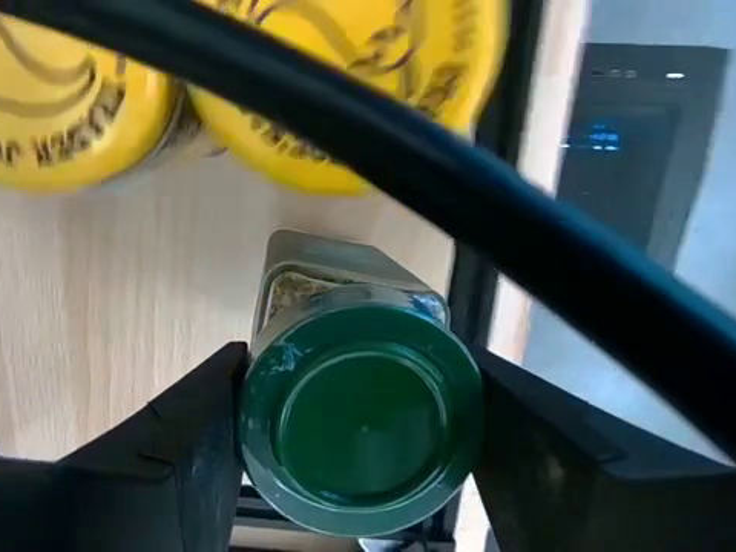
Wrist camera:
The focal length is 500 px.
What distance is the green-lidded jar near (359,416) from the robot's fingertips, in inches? 0.9 inches
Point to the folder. No folder in this image
